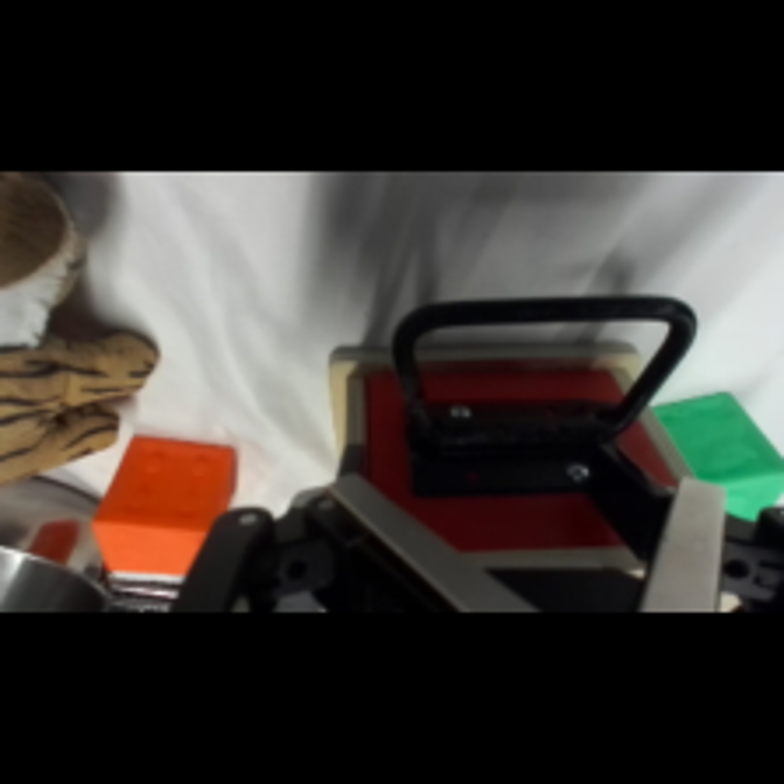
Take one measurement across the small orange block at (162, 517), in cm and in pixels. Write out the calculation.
Physical size ≈ 7.3 cm
Edge pixels: (155, 574), (172, 442)
Size in pixels = √((172 - 155)² + (574 - 442)²) = 133 px
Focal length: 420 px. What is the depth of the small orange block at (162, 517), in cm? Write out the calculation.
Depth = focal length × physical size / size in pixels = 420 × 7.3 / 133 = 23.1 cm
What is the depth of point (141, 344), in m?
0.182
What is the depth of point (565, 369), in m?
0.198
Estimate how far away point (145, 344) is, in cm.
18.4
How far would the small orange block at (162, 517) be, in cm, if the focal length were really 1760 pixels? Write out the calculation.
Depth = focal length × physical size / size in pixels = 1760 × 7.3 / 133 = 96.6 cm
